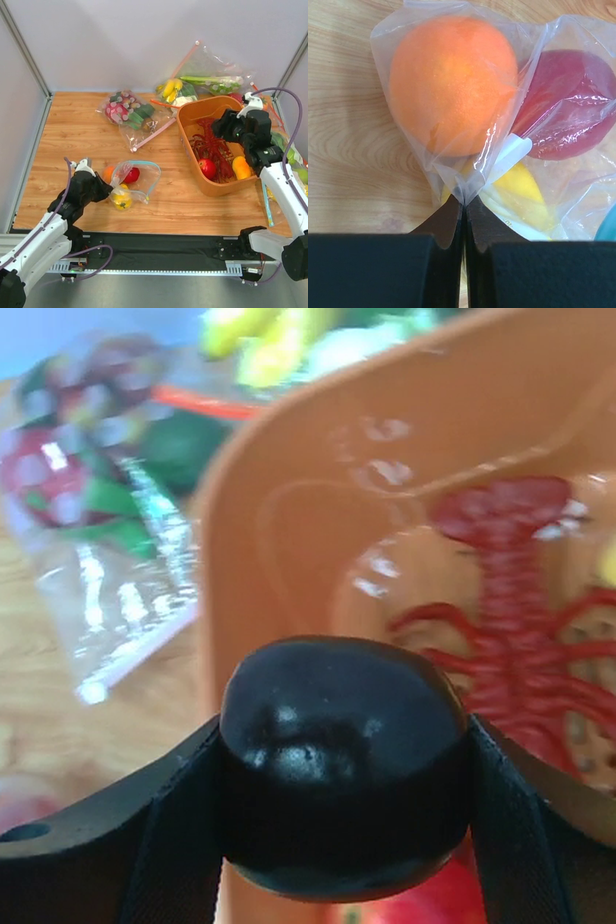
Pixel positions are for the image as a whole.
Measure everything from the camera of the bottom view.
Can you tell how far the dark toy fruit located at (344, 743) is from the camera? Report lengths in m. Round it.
0.11 m
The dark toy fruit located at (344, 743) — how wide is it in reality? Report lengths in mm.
55 mm
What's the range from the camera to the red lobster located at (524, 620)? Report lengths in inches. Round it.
13 in
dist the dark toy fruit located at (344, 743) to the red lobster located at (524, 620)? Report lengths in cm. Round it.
23 cm
